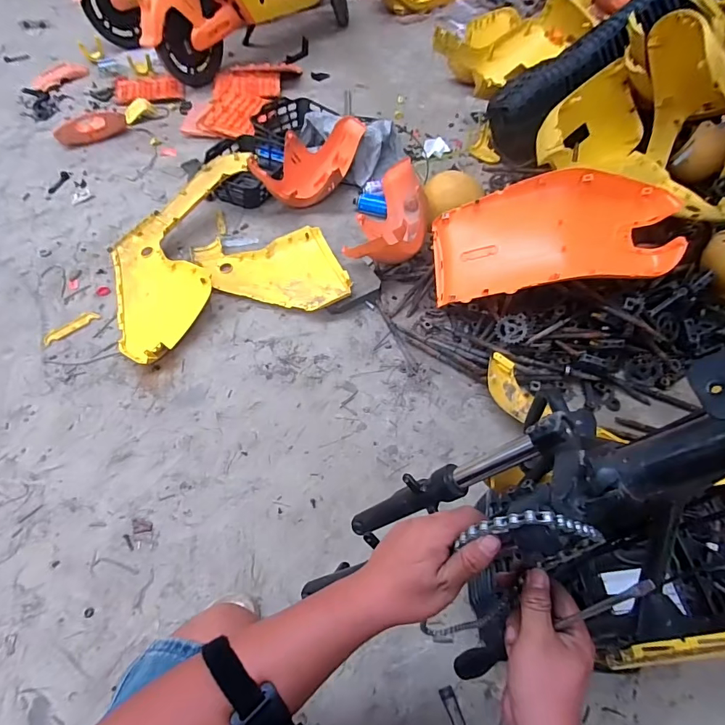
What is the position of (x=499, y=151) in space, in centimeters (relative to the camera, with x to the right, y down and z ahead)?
(59.1, -90.7, 195.4)

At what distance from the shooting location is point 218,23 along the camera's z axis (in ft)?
7.376

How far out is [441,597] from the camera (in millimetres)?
334

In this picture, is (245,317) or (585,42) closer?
(245,317)

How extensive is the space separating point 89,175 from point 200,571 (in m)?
1.759

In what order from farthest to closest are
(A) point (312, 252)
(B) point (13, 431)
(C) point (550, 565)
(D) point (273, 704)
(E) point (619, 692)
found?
(A) point (312, 252) → (B) point (13, 431) → (E) point (619, 692) → (C) point (550, 565) → (D) point (273, 704)

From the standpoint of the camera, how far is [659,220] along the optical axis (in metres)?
1.278

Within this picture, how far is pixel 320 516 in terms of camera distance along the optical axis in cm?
93.9

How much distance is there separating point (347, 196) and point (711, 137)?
1.286 m

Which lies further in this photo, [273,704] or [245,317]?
[245,317]

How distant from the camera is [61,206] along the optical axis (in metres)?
1.674

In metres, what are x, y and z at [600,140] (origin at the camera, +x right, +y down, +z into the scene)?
(0.886, -0.817, 1.691)

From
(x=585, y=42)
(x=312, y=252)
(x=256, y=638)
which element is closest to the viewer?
(x=256, y=638)

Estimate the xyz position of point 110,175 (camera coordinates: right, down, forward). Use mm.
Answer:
(-1066, -774, 1806)

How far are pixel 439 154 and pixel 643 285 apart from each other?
1.059 metres

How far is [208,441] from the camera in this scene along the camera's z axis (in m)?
1.046

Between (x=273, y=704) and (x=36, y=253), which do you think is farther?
(x=36, y=253)

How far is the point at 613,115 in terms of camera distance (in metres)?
1.647

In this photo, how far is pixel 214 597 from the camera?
0.815 meters

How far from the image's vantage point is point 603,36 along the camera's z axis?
65.93 inches

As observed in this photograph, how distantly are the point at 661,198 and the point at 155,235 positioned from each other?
1562 mm

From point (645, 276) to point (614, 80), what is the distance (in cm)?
84.2

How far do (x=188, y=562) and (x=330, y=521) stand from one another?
0.320 meters
